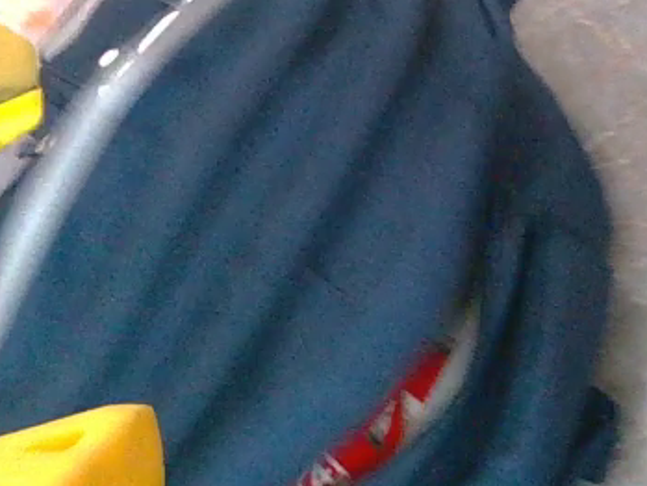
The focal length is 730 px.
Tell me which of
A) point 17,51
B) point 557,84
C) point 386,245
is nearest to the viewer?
point 17,51

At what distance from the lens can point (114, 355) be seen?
0.26 m

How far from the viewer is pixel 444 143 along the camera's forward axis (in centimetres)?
26.3

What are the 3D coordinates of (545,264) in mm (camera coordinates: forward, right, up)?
(249, 78, -8)

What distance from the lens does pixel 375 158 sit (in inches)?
10.36

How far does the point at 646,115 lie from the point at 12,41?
250 mm

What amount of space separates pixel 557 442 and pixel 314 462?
0.268 ft

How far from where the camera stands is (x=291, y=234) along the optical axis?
25.6 centimetres

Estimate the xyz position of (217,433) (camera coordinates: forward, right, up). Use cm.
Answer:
(25.7, -3.4, -6.3)

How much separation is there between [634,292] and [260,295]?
149 mm

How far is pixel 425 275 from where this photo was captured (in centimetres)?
25.0

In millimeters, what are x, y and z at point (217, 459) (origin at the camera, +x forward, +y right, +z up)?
(255, -34, -71)

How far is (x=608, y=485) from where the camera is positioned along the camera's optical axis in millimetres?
265

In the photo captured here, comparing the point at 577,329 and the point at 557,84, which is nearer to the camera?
the point at 577,329

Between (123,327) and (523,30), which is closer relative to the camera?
(123,327)

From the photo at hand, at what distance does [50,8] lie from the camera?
0.67m

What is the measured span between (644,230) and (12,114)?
9.40 inches

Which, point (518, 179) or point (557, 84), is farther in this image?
point (557, 84)

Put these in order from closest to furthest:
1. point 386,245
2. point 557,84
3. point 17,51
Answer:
point 17,51, point 386,245, point 557,84

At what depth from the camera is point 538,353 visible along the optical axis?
0.24 metres

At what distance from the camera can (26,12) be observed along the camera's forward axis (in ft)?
2.19

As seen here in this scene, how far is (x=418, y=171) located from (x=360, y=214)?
0.03 meters

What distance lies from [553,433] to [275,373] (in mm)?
95
